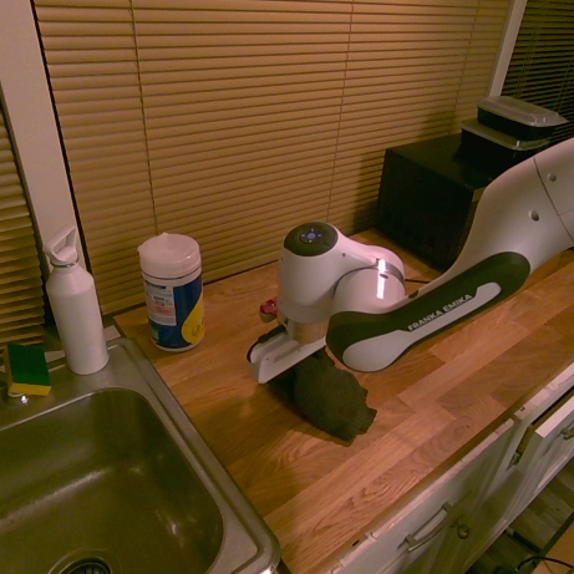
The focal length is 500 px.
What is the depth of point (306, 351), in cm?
80.3
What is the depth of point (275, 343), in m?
0.744
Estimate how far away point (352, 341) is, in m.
0.598
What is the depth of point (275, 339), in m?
0.746
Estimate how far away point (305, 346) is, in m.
0.790
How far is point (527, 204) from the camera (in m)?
0.524
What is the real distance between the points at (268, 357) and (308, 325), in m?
0.082
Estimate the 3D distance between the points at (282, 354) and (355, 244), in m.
0.216
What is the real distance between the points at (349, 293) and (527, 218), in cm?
22.8
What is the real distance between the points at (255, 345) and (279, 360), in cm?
5.8
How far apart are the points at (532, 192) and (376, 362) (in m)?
0.262
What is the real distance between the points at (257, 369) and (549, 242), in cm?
44.0
